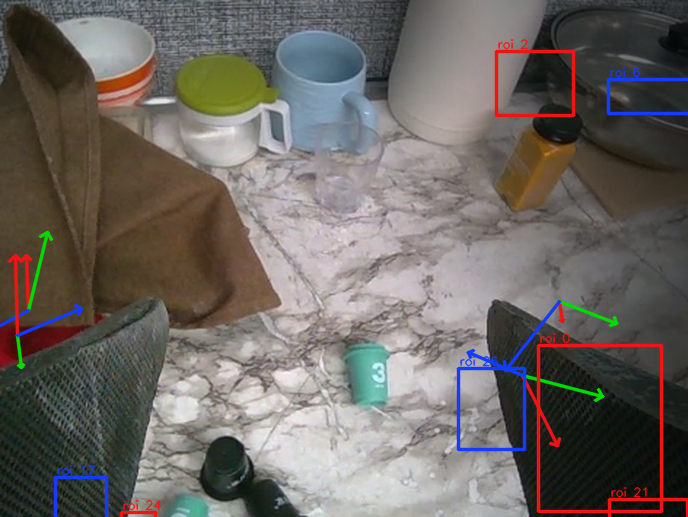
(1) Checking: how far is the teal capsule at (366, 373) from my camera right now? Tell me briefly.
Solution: About 430 mm from the camera.
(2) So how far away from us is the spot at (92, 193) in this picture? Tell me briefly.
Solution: The depth is 436 mm.
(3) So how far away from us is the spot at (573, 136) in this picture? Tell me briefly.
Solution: 521 mm, roughly.
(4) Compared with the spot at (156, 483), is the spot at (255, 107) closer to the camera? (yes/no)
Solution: no
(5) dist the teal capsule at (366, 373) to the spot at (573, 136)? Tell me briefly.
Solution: I'd say 290 mm.
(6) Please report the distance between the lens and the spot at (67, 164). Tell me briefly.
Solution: 425 mm, roughly.
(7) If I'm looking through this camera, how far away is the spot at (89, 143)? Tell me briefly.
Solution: Close to 427 mm.
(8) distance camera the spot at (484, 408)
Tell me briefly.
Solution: 457 mm, roughly.
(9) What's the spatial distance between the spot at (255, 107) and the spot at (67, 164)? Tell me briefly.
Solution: It comes to 176 mm.
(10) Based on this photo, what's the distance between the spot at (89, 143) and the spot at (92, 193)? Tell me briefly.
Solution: About 38 mm, straight-line.
